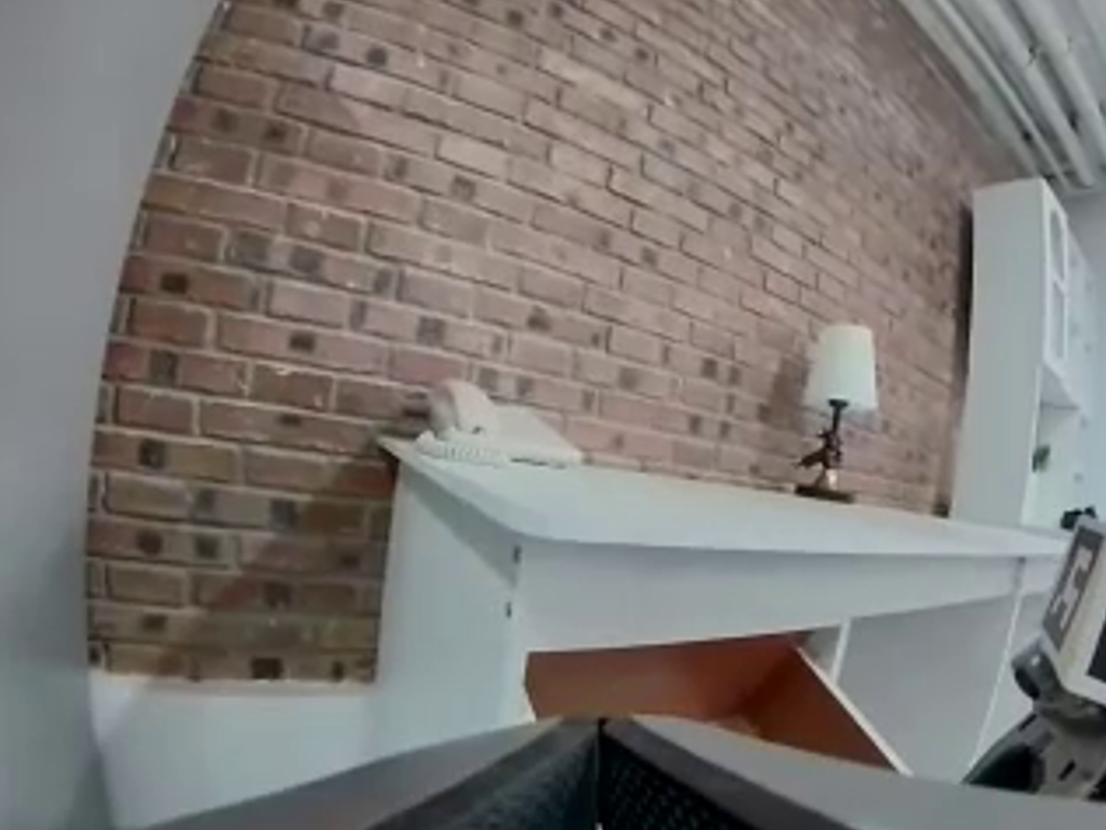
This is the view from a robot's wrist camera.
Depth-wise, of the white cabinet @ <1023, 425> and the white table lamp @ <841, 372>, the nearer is the white table lamp.
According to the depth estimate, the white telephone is 57 cm from the camera.
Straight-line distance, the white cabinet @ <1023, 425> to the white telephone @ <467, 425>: 165 cm.
